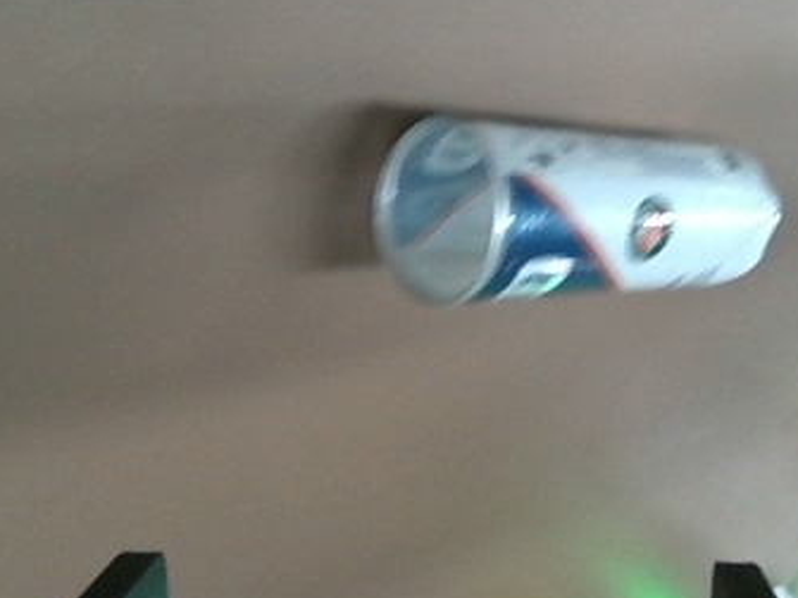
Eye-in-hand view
Prompt: how wide is the can at (x=494, y=210), more than 15 cm?
1) No
2) Yes
Response: 1

